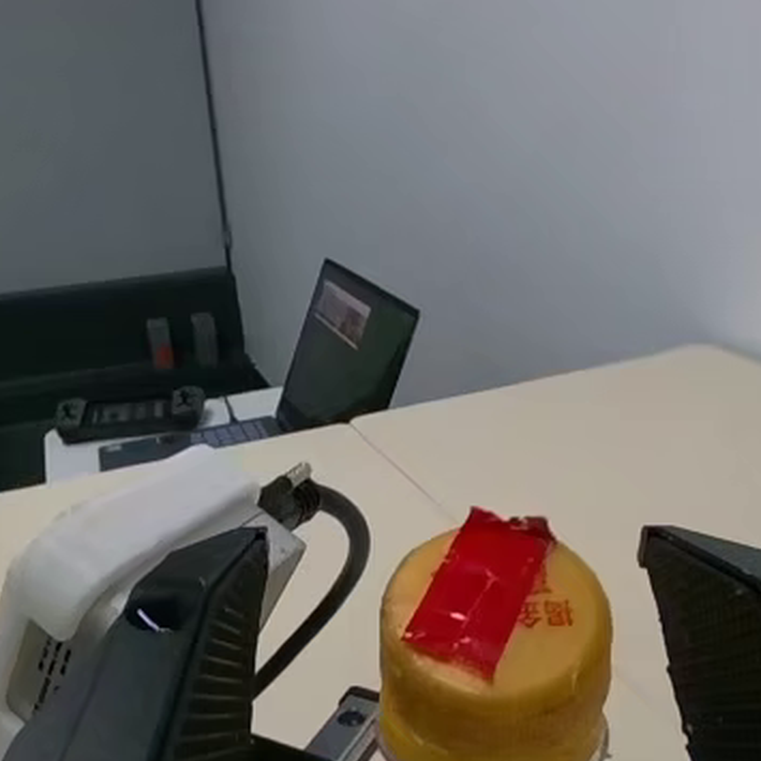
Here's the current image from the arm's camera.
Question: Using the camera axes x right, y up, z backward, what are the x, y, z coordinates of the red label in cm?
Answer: 1.0, -1.5, -9.1

